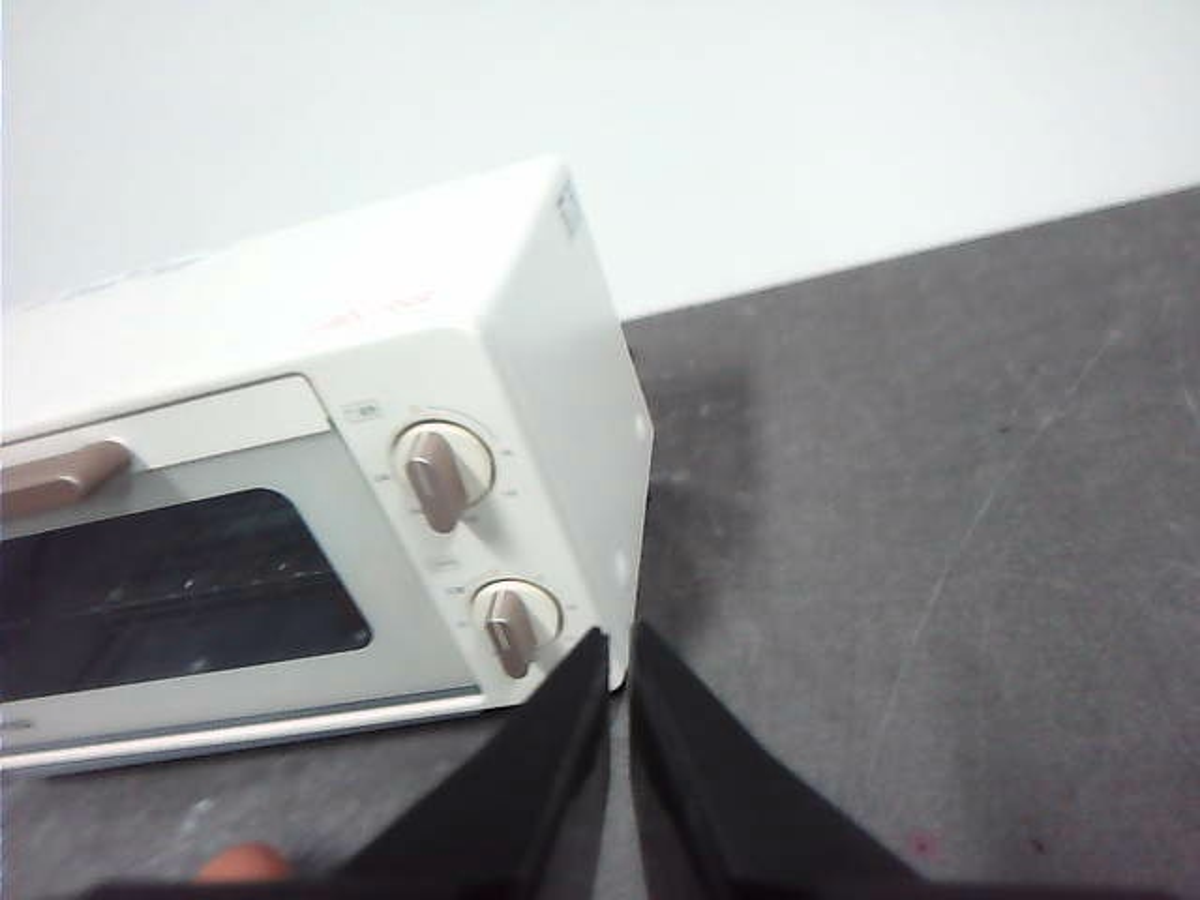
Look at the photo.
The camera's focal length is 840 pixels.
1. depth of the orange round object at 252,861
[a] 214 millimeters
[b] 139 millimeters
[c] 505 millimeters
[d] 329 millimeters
d
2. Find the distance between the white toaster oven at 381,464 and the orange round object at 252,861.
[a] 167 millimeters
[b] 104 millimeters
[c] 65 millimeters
a
